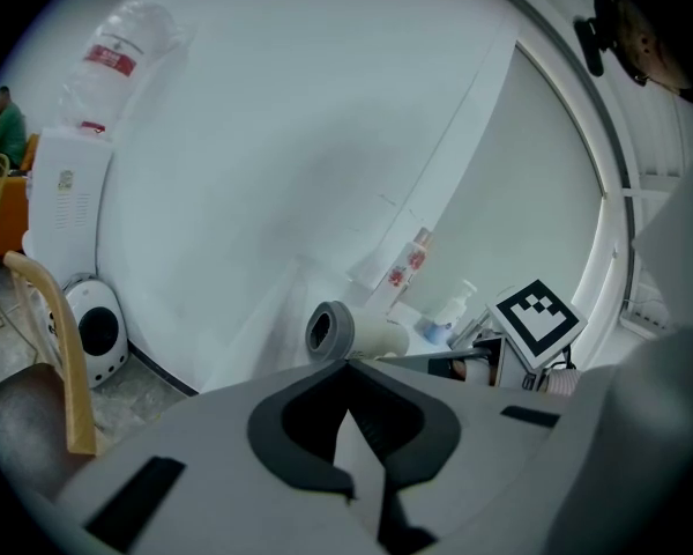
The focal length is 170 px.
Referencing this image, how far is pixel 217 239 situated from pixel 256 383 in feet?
1.361

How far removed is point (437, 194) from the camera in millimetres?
361

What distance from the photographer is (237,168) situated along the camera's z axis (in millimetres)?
318

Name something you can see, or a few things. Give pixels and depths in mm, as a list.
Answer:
- dryer (345, 331): 149 mm

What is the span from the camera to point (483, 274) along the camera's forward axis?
0.587 metres

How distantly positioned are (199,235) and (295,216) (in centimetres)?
25.4

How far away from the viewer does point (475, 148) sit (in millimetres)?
325

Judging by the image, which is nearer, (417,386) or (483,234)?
(417,386)

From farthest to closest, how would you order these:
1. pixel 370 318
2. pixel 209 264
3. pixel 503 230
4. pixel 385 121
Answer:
pixel 503 230, pixel 209 264, pixel 385 121, pixel 370 318

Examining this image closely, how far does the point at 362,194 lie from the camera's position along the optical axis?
355 mm

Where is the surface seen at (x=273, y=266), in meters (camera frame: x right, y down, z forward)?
(-0.170, -0.025, 0.386)

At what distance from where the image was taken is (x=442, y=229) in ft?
1.770

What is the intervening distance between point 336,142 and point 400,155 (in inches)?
5.61

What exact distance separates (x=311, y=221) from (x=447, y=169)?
1.135ft

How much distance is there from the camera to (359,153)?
1.082 feet

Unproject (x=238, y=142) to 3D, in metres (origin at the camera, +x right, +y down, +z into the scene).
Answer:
(-0.246, -0.307, 0.300)

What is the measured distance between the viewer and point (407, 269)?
284 mm

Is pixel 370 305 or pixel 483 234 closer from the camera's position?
pixel 370 305
